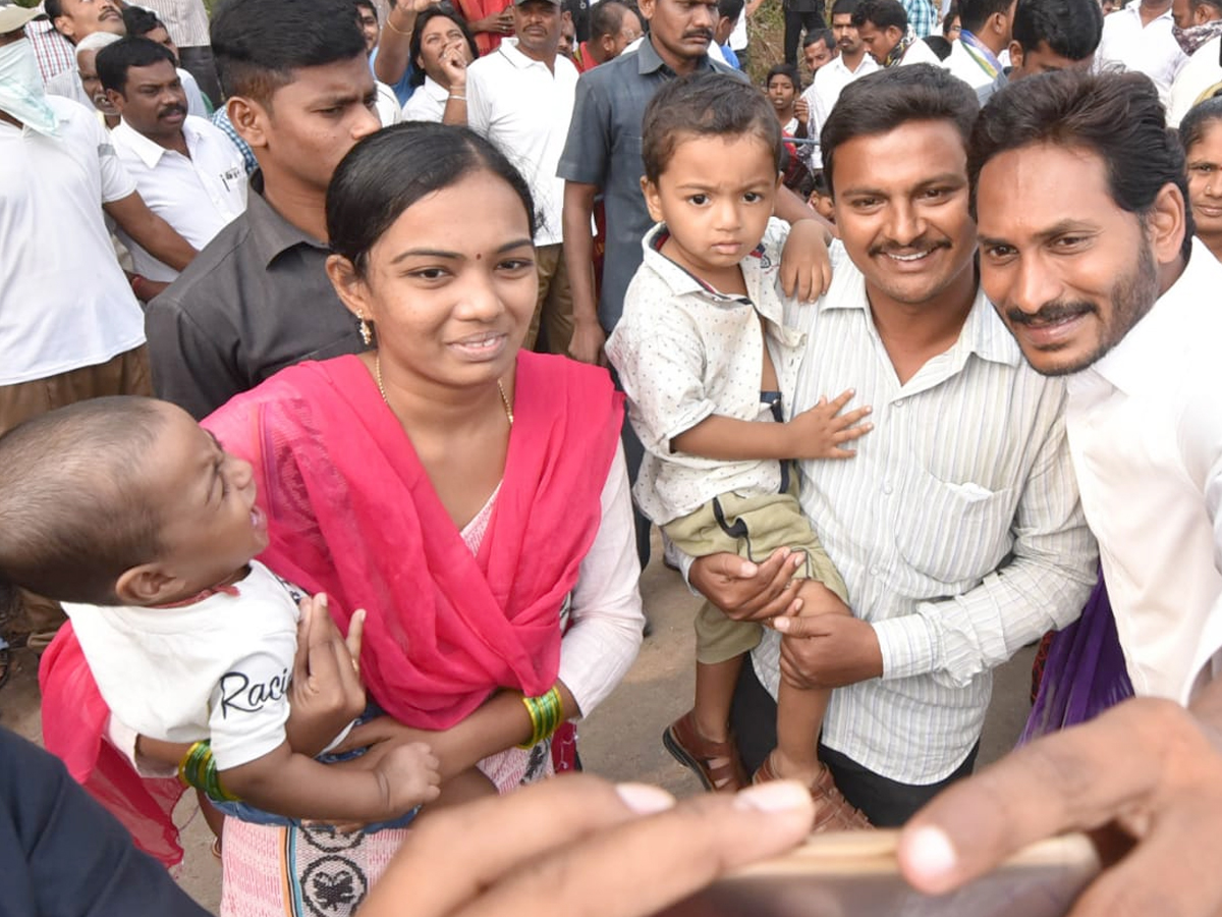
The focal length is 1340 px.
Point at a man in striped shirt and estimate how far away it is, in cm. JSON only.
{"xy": [923, 470], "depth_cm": 156.0}
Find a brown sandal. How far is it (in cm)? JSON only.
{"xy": [824, 801], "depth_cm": 169.7}
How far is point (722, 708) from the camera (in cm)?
187.8
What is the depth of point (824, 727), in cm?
172.0
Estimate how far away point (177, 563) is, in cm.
124.0
